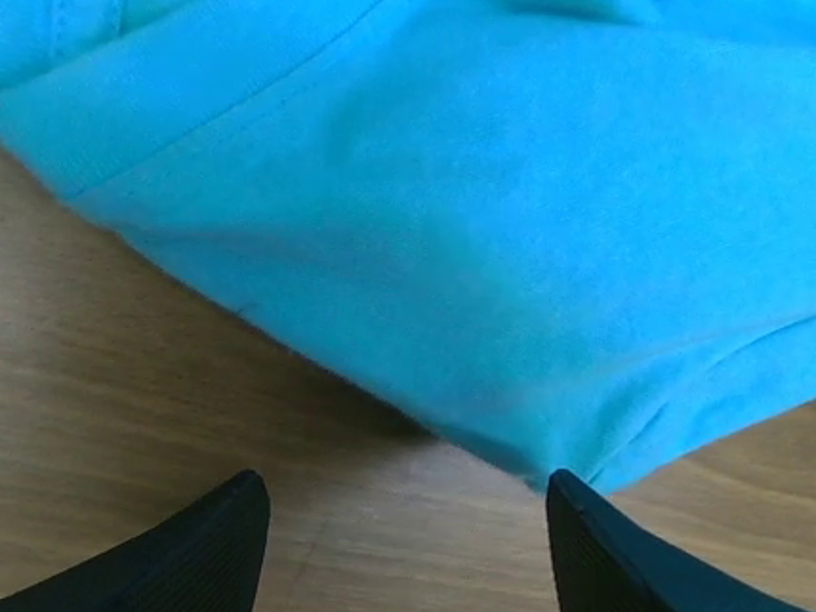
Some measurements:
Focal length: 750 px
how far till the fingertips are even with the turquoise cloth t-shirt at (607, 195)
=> Around 2.2 cm.
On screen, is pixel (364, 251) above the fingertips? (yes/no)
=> Yes.
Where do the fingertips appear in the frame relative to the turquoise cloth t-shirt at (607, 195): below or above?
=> Below.
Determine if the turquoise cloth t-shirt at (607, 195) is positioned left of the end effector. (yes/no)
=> No.
